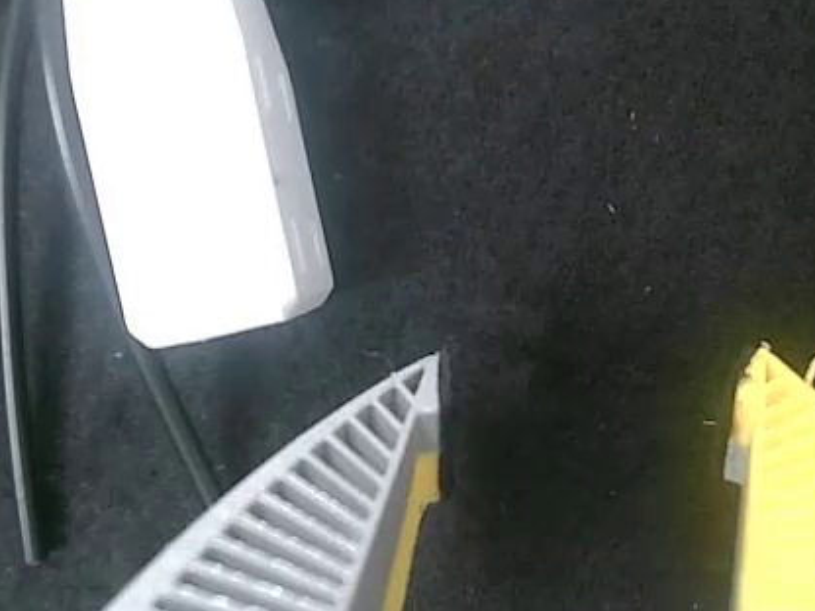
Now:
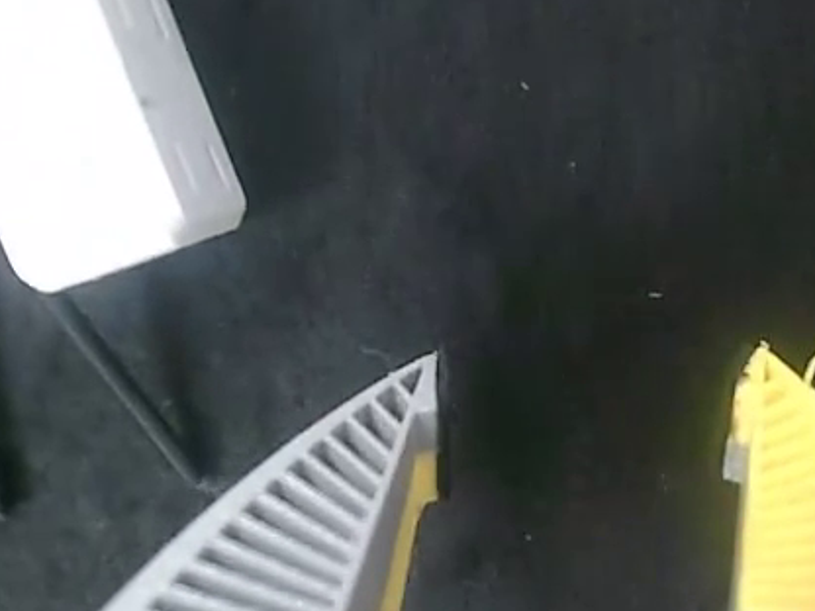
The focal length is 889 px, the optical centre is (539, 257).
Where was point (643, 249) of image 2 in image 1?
[705, 374]
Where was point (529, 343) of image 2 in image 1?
[584, 451]
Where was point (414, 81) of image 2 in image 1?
[509, 187]
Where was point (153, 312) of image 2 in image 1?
[223, 375]
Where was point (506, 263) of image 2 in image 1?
[572, 370]
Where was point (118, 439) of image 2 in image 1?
[165, 498]
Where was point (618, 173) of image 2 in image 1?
[689, 298]
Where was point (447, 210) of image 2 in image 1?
[523, 312]
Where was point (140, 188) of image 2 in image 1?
[262, 263]
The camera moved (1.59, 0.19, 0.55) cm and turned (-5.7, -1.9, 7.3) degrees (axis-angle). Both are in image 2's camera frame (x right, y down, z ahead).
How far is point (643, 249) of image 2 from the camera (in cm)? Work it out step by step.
In image 1: (705, 374)
Lens distortion: small
With the camera's turn undone = (705, 374) rotated by (5.7, 1.9, -7.3) degrees = (742, 262)
Parallax in x = 742 - 643 = 99 px
Pixels from centre = 742 - 539 = 203 px
Depth = (focal length * move right - pixels from centre * move ahead) / parallax = (889 * 1.59 - 203 * 0.55) / 99 = (1413.51 - 111.65) / 99 = 1301.86 / 99 = 13.2 cm
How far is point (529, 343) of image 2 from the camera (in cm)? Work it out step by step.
In image 1: (584, 451)
Lens distortion: small
With the camera's turn undone = (584, 451) rotated by (5.7, 1.9, -7.3) degrees = (631, 352)
Parallax in x = 631 - 529 = 102 px
Pixels from centre = 631 - 539 = 92 px
Depth = (focal length * move right - pixels from centre * move ahead) / parallax = (889 * 1.59 - 92 * 0.55) / 102 = (1413.51 - 50.6) / 102 = 1362.91 / 102 = 13.4 cm
